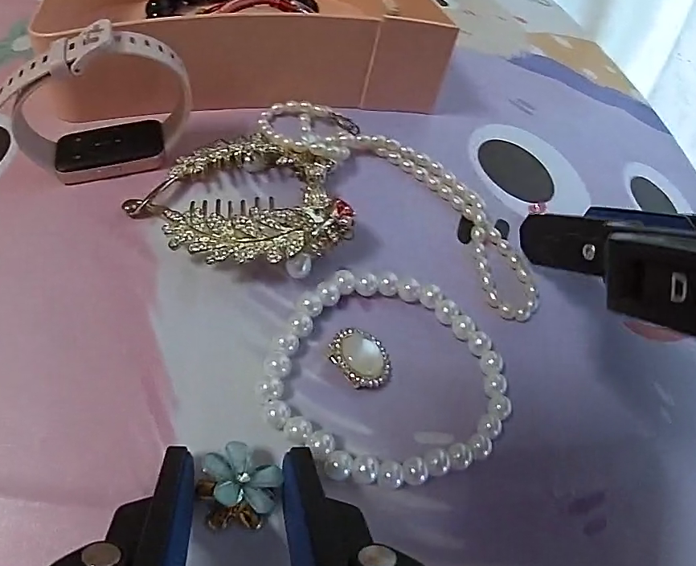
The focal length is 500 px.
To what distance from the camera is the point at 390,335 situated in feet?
0.512

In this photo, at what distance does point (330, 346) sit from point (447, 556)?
0.232 feet

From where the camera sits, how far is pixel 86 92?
173 millimetres

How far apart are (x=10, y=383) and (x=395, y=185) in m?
0.156

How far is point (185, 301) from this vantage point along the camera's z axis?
147 mm

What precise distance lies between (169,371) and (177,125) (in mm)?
95

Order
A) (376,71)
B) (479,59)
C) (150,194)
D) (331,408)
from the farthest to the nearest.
(479,59) > (376,71) > (150,194) > (331,408)

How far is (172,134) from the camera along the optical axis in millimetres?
174

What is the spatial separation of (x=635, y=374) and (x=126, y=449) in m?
0.185

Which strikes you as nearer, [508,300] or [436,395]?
[436,395]

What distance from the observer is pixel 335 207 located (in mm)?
155

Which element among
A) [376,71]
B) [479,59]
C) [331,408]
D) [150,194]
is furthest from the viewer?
[479,59]

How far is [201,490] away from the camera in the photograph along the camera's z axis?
0.115 meters

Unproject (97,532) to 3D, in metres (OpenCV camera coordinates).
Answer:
(-0.063, 0.065, 0.104)

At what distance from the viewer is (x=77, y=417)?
11.9cm

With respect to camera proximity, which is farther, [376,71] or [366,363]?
[376,71]

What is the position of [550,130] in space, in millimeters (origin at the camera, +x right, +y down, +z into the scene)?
(116, -85, 251)

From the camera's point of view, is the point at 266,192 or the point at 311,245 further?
the point at 266,192

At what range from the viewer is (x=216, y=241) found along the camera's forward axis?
146 millimetres

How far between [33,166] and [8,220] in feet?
0.098

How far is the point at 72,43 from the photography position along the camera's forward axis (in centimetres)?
13.1

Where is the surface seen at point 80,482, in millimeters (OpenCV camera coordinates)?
(-70, 53, 110)

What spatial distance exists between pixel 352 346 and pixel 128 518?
3.40 inches
